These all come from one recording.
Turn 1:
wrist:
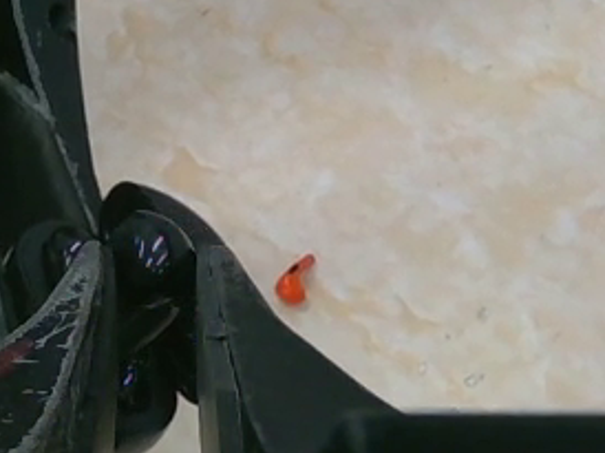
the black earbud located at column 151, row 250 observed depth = 14.3 cm
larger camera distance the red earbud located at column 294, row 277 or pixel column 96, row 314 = The red earbud located at column 294, row 277
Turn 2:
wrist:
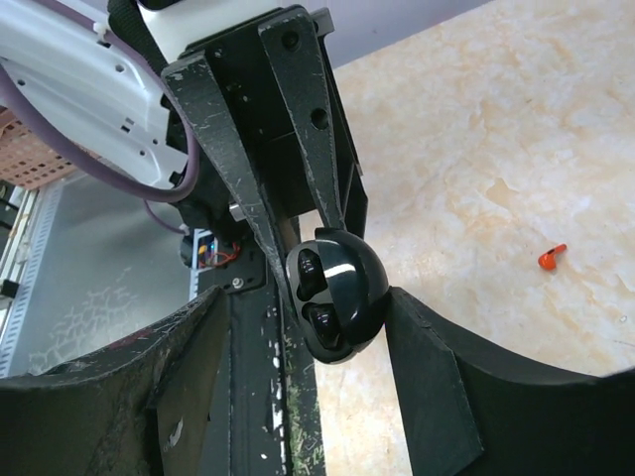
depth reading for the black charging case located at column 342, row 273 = 13.7 cm
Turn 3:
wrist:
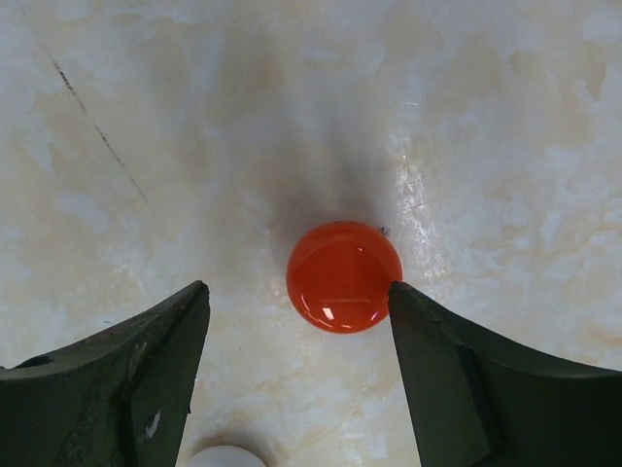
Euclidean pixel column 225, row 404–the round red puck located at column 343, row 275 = 10.1 cm
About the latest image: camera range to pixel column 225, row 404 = 19.7 cm
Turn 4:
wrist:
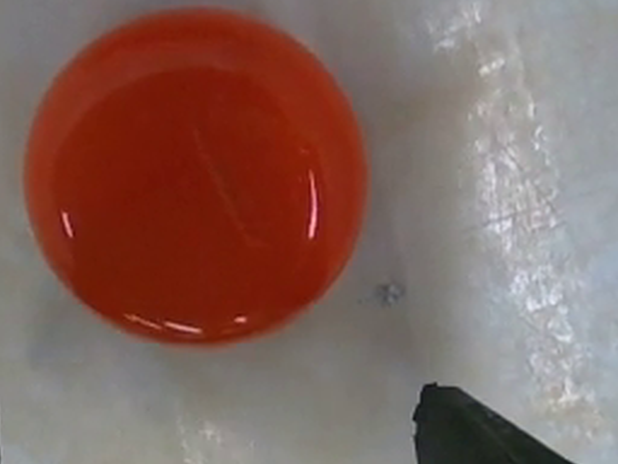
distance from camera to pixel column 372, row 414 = 16.1 cm
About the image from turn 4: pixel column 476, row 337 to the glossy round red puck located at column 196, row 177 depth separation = 3.1 cm
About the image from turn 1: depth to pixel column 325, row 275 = 47.2 cm
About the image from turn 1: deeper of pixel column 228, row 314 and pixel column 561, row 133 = Pixel column 561, row 133
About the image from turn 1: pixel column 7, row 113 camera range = 19.5 cm
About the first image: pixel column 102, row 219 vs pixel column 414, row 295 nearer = Pixel column 102, row 219
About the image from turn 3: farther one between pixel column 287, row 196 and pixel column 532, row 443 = Pixel column 287, row 196
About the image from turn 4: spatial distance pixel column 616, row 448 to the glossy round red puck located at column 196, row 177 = 8.9 cm
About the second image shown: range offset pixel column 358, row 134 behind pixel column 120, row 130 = 18.4 cm
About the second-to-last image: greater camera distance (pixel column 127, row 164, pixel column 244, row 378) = Pixel column 244, row 378
